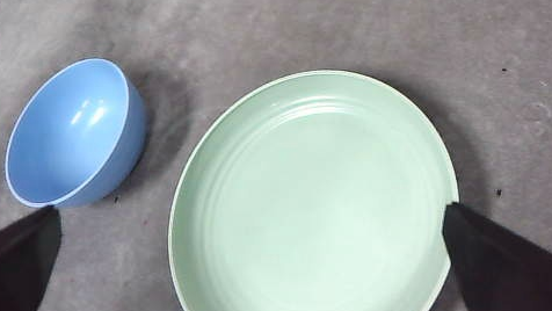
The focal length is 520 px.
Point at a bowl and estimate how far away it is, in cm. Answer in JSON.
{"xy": [74, 135], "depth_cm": 50.4}
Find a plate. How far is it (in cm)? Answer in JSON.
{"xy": [312, 218], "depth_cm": 35.2}
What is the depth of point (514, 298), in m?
0.094
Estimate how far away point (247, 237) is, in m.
0.368
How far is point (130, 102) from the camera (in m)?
0.427
